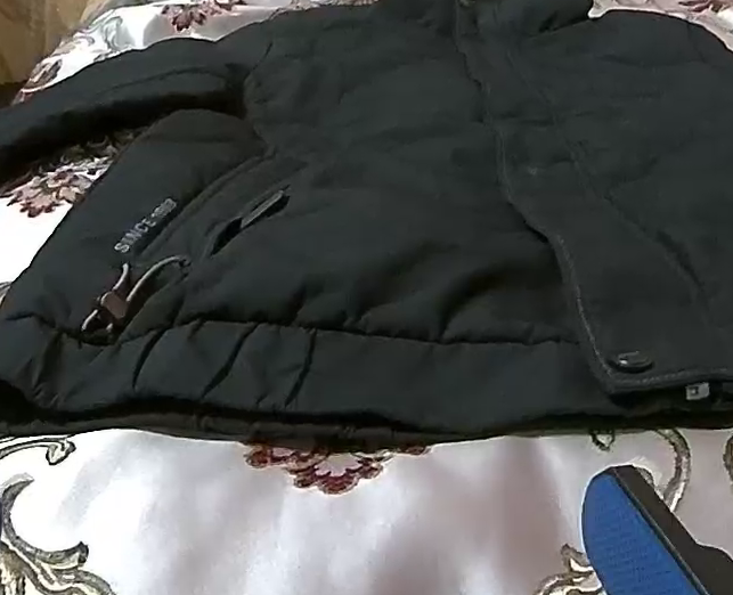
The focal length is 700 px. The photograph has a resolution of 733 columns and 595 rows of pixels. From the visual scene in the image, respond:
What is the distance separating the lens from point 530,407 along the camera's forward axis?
20.2 centimetres

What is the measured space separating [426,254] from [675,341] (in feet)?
0.31

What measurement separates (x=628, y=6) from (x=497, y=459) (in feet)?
2.85

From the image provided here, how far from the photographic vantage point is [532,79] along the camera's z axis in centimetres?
57.9

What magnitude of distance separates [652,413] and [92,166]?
380mm

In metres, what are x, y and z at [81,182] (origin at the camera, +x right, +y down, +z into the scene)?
(-0.177, -0.071, 0.409)

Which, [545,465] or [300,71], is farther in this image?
[300,71]

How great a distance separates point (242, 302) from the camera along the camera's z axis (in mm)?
231

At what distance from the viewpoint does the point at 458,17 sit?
2.272ft

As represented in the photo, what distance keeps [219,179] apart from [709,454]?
0.30m

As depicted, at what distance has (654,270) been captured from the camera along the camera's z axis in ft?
0.84

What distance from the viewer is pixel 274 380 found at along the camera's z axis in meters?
0.21

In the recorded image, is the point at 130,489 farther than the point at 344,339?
No

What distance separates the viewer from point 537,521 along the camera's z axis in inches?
6.90

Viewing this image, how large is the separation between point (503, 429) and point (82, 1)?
1.42 m

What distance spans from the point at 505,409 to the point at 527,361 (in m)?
0.02

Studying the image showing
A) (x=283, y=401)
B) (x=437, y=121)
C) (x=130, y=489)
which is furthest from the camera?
(x=437, y=121)

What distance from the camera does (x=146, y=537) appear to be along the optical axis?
0.16 metres

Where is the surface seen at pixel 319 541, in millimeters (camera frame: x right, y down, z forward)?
(-11, 62, 170)

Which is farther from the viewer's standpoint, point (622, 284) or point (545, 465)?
point (622, 284)

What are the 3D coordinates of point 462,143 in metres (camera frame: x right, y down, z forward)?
(0.065, -0.103, 0.463)

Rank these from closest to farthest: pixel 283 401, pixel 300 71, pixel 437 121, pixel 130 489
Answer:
pixel 130 489 < pixel 283 401 < pixel 437 121 < pixel 300 71

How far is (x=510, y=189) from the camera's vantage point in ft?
1.33
